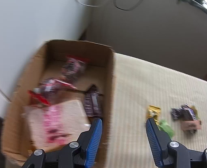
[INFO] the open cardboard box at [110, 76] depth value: 22.9 centimetres
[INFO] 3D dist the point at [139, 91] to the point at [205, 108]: 21.4 centimetres
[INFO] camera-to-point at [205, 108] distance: 26.5 centimetres
